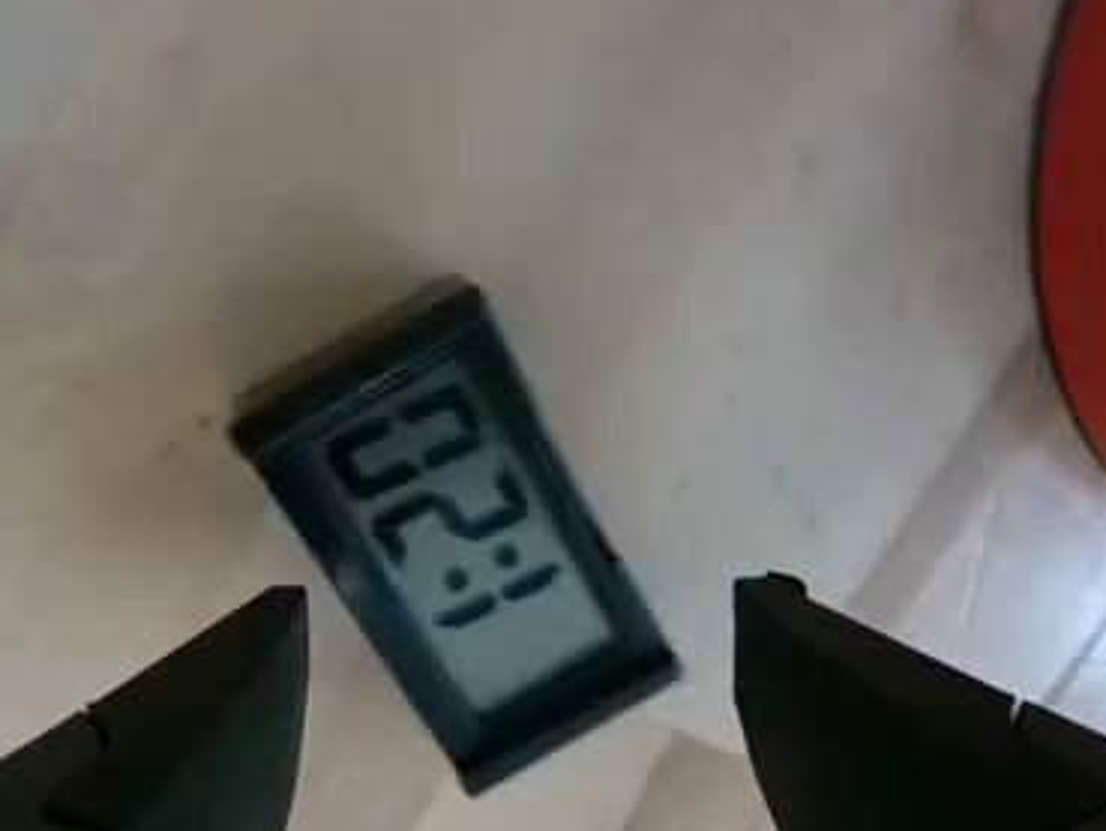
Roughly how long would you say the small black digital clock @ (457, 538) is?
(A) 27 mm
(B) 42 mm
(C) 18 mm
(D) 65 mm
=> D
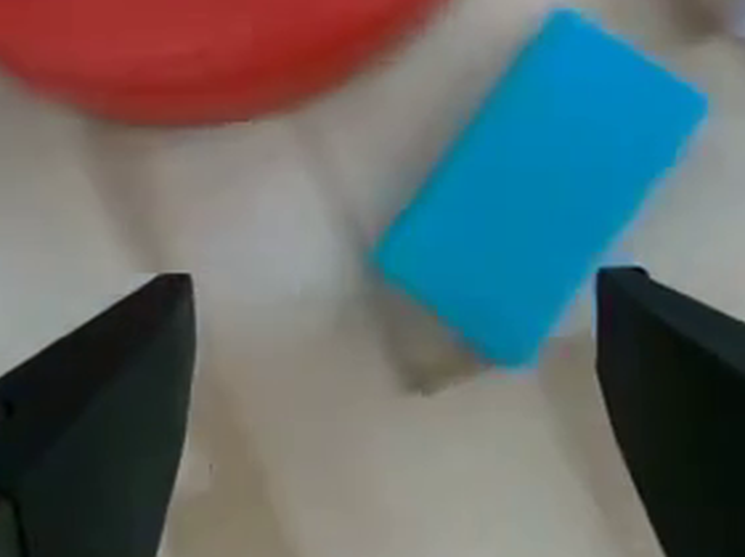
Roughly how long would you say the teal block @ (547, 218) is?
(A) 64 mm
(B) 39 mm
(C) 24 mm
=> A
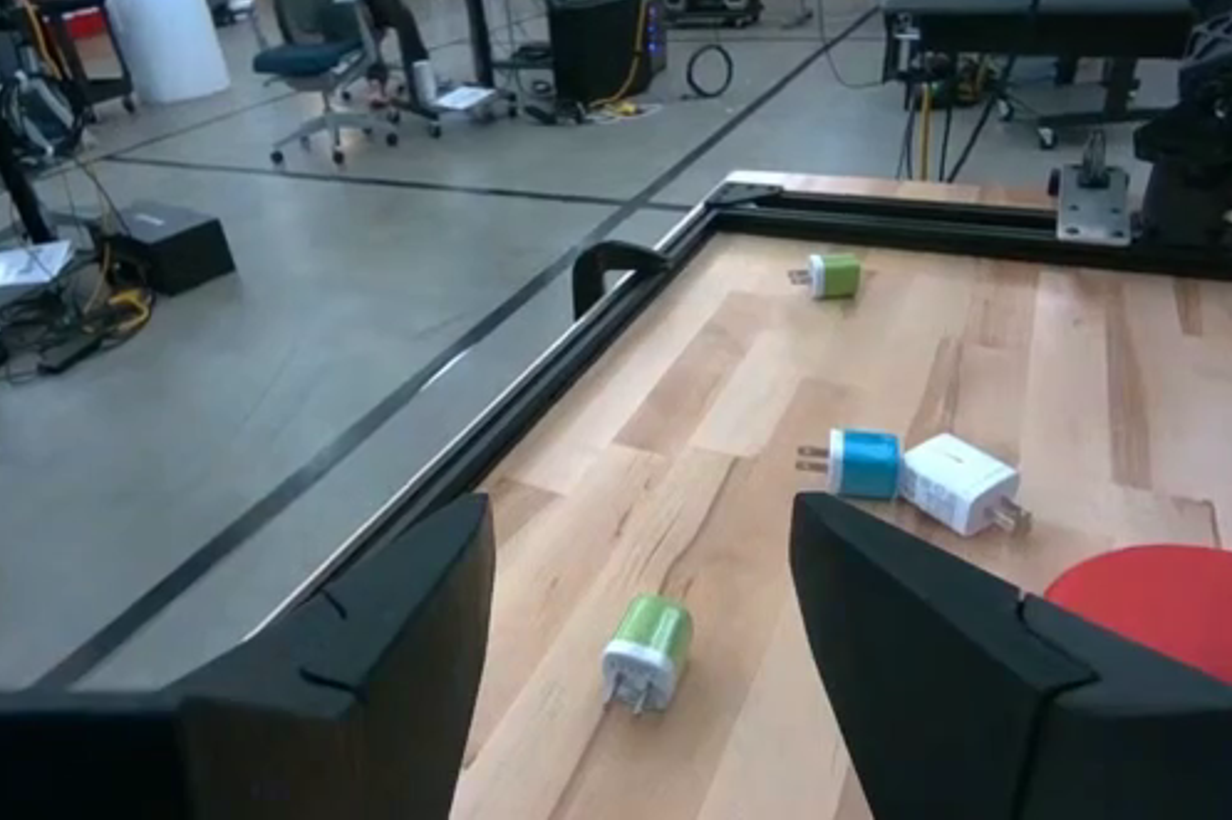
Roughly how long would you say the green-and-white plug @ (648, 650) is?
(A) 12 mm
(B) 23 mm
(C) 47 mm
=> C
